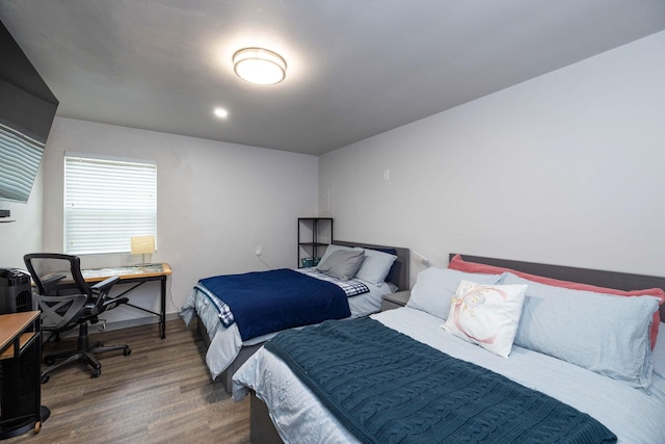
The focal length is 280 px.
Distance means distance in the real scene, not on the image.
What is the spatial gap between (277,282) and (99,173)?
2.50m

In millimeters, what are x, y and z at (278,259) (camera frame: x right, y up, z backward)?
(-855, -598, -4547)

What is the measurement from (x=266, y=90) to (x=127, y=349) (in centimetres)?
279

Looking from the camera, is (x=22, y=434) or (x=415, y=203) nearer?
(x=22, y=434)

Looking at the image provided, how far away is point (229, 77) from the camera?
217cm

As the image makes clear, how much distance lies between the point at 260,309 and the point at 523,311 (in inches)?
71.9

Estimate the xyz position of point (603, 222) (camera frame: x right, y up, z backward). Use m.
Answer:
(1.75, 0.00, -1.84)

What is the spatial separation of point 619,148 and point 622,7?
2.55ft

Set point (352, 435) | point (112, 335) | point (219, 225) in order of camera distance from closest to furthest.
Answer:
point (352, 435), point (112, 335), point (219, 225)

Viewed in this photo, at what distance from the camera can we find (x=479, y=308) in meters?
1.68

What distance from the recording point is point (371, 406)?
1033 mm

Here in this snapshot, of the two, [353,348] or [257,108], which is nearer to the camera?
[353,348]

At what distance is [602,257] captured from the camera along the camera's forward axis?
1.86 metres

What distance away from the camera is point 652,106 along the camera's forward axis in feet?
5.45

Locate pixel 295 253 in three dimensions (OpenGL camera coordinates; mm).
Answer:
(-613, -518, -4730)

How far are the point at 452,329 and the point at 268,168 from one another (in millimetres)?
3488

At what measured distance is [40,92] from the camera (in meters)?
2.20

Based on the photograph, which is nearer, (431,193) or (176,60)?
(176,60)

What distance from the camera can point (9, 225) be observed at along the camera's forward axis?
2.28 m

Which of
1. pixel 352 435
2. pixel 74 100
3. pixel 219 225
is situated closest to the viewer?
pixel 352 435

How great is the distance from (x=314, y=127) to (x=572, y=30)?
2.35 metres

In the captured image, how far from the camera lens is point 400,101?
2611mm

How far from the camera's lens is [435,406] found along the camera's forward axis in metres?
1.04
